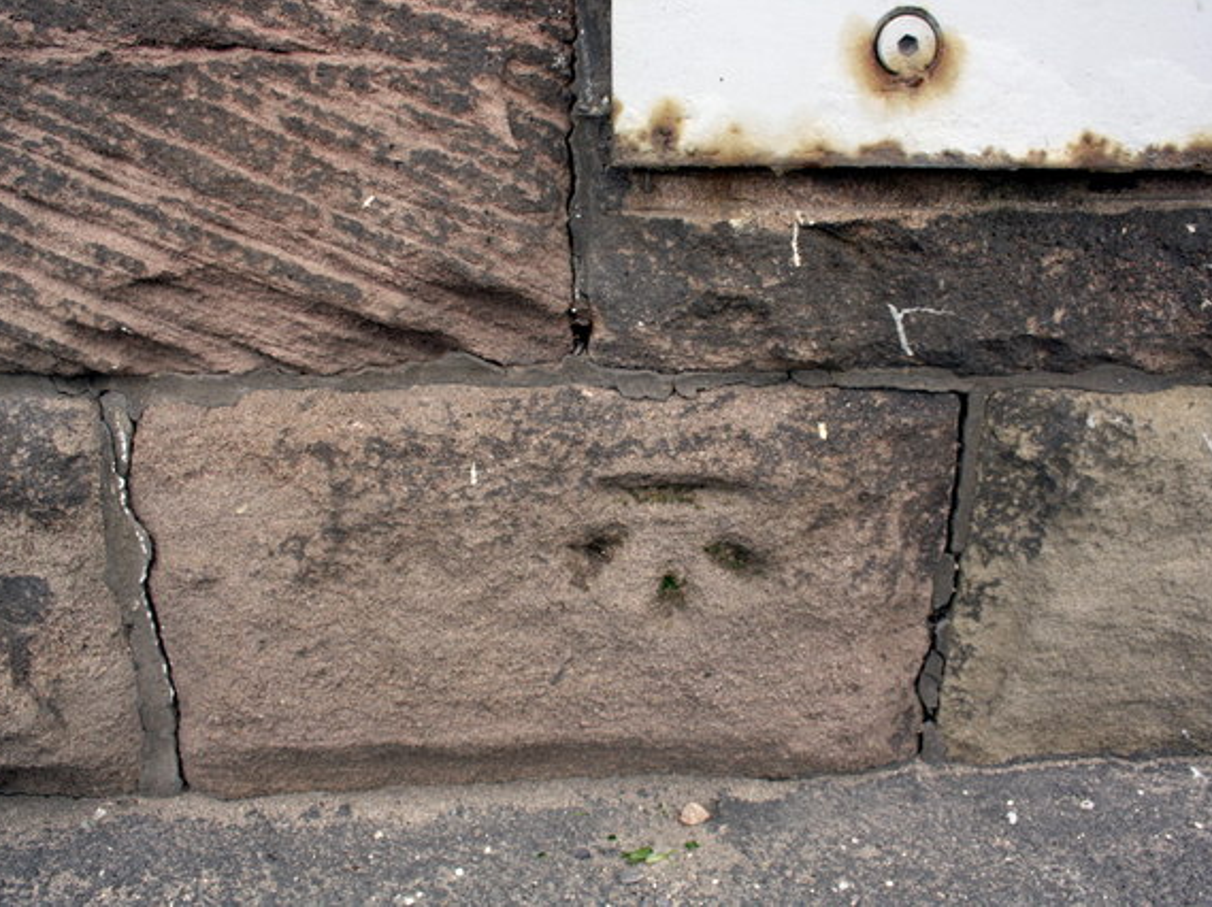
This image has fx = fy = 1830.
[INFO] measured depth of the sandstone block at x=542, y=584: 1.243 meters
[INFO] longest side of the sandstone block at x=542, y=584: 0.530 meters
